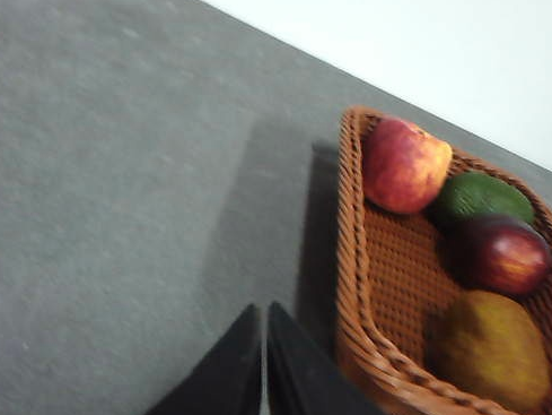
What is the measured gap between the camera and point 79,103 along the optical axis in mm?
369

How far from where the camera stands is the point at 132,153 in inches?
13.83

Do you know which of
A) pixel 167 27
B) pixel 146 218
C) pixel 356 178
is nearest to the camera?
pixel 146 218

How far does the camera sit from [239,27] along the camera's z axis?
678 millimetres

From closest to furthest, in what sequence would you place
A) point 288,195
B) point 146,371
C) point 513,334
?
point 146,371 → point 513,334 → point 288,195

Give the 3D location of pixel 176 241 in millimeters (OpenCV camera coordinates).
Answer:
(-59, 20, 304)

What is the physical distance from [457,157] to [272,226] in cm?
19.2

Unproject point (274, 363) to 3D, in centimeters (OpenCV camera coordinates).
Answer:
(0.0, 3.0, 9.9)

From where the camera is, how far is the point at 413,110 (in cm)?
71.7

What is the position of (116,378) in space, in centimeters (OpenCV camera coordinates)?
(-6.9, 7.4, 22.4)

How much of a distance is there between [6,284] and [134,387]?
76 mm

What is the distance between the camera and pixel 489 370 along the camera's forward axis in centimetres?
26.6

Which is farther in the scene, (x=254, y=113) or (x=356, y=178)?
(x=254, y=113)

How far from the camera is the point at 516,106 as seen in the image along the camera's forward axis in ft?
2.369

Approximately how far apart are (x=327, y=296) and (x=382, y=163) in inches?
4.74

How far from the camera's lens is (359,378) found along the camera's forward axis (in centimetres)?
23.3

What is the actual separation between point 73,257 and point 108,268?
18 mm

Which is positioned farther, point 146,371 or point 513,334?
point 513,334

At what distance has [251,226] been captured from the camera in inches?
13.62

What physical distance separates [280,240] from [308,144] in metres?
0.160

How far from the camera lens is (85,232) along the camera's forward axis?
0.912ft

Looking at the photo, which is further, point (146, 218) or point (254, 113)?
point (254, 113)

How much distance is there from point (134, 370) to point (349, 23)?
57.0 centimetres
